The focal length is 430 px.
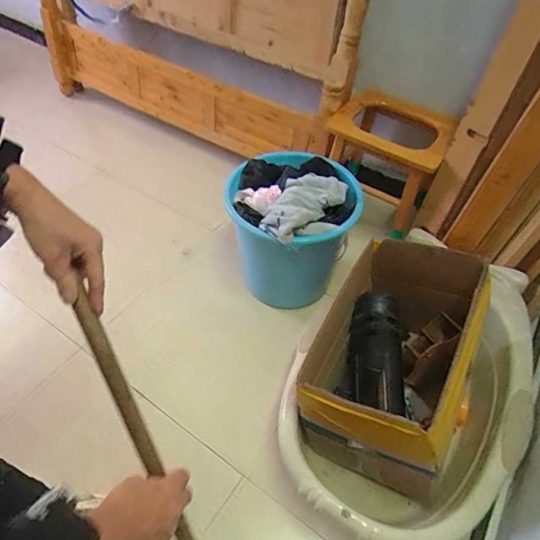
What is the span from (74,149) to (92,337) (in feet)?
6.315

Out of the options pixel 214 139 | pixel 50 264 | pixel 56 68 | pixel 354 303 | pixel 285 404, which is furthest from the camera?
pixel 56 68

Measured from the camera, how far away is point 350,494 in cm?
103.3

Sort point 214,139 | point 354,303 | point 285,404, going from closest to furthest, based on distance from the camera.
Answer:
point 285,404
point 354,303
point 214,139

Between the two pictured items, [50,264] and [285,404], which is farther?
[285,404]

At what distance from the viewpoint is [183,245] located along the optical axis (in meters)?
1.533

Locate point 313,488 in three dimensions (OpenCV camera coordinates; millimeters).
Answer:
(85, 429, 852)

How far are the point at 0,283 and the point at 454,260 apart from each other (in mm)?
1270

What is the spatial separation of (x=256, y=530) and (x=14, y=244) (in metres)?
1.052

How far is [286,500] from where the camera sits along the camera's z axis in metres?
1.003

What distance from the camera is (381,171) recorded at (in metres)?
1.743

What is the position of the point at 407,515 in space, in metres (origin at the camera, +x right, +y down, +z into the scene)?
(0.311, 0.556, 0.984)

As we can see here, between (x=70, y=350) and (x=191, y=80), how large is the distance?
106.0 centimetres

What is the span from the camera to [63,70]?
6.576 ft

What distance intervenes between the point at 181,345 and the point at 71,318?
349 millimetres

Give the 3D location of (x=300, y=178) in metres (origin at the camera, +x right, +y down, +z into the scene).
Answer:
(0.084, -0.252, 1.196)

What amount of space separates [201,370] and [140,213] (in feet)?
2.165

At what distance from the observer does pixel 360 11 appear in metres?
1.203

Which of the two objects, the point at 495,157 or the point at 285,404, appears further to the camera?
the point at 495,157

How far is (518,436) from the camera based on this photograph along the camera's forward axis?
1029 millimetres

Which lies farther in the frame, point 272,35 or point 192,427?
point 272,35

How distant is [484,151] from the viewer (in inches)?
48.73

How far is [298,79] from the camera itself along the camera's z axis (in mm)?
1501
